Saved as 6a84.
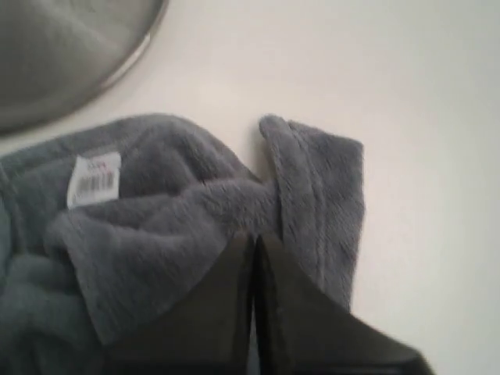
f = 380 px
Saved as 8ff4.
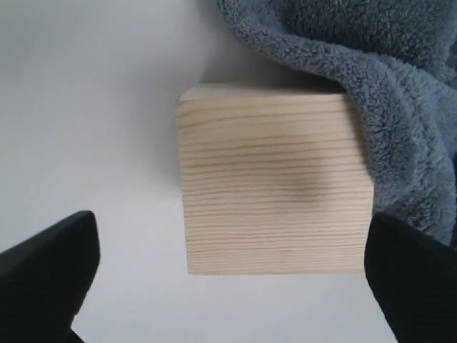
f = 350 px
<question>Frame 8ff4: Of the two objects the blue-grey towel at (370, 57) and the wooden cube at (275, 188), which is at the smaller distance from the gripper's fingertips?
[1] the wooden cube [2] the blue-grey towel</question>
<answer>[1] the wooden cube</answer>
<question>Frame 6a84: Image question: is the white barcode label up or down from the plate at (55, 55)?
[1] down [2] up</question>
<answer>[1] down</answer>
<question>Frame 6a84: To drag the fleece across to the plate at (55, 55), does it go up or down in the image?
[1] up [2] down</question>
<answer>[1] up</answer>
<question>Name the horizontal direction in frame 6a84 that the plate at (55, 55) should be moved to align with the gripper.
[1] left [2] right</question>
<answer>[2] right</answer>
